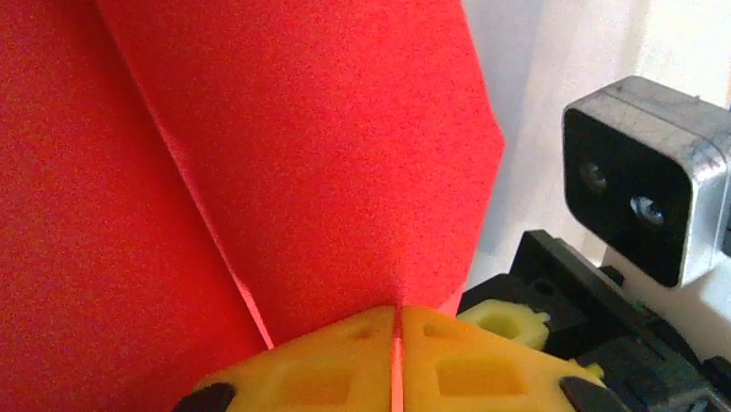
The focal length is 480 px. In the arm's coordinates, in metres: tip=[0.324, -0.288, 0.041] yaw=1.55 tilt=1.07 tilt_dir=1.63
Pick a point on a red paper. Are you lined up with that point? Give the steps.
Red paper: at (269, 10)
Going straight down, the gripper lands at: (301, 294)
Gap right in the picture: about -0.006 m
Gap up in the picture: about 0.060 m
Picture right, in the arm's axes = (cos(yaw), sin(yaw)) = (cos(1.55), sin(1.55)) = (0.021, 1.000)
Picture up, in the arm's axes = (-sin(yaw), cos(yaw)) = (-1.000, 0.021)
Move = gap right * picture right + gap up * picture up = -0.006 * (0.021, 1.000) + 0.060 * (-1.000, 0.021) = (-0.060, -0.005) m
New position = tip + move = (0.324, -0.288) + (-0.060, -0.005) = (0.264, -0.293) m
Length of the move = sqrt((-0.060)^2 + (-0.005)^2) = 0.060 m
Lined up (within 0.02 m)? 0.060 >= 0.02, so no
